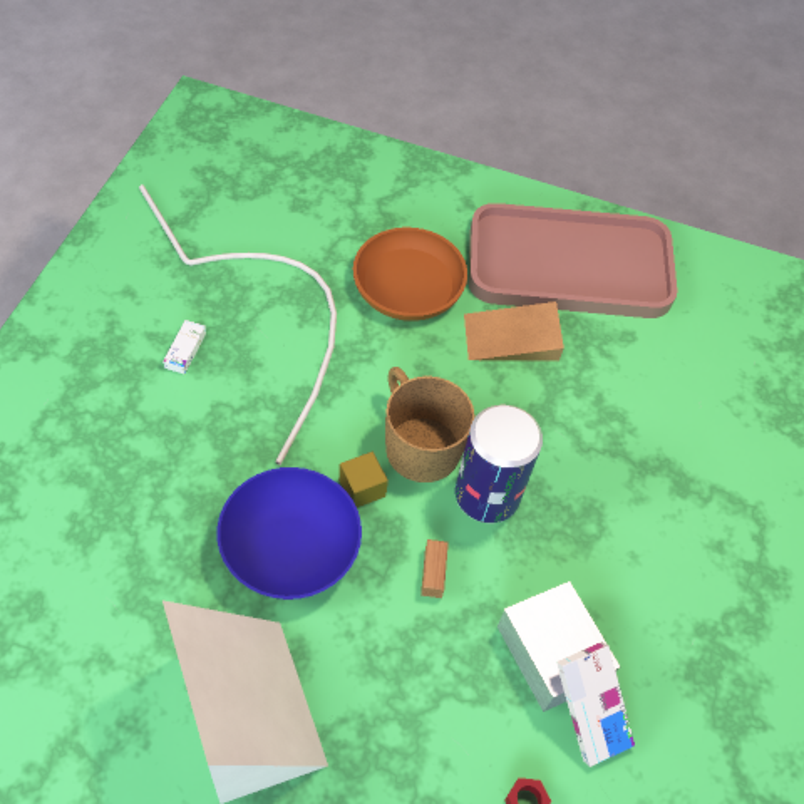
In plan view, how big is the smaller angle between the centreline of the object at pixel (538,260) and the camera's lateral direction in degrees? Approx. 4°.
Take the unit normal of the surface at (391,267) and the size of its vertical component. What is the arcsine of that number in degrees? Approx. 90°.
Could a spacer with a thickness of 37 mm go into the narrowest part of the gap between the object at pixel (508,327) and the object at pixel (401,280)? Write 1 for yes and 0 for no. 0
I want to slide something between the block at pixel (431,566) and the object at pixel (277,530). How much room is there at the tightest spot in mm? Approx. 64 mm.
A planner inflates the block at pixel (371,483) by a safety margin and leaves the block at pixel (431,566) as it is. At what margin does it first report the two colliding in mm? Approx. 67 mm.
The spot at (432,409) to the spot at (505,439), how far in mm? Approx. 149 mm.
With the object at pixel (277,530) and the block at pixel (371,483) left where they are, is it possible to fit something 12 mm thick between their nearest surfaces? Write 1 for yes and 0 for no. 0
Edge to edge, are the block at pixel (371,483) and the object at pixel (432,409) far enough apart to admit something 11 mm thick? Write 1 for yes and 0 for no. 1
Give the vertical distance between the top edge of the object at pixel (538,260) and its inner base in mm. Approx. 13 mm.
